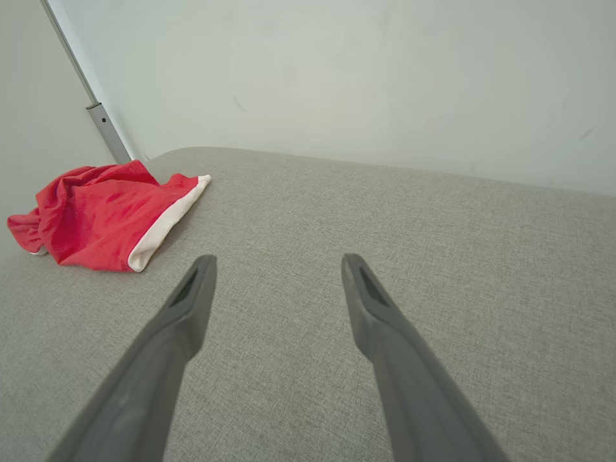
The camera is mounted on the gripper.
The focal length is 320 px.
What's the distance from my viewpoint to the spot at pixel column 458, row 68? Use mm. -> about 416 millimetres
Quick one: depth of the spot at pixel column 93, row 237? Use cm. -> about 30.8 centimetres
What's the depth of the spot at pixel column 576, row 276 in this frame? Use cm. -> about 21.8 centimetres
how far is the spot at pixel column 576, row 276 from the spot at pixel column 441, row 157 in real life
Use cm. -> about 31.6 centimetres
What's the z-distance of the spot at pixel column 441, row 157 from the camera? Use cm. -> about 49.8 centimetres
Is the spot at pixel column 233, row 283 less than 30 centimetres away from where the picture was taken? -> yes
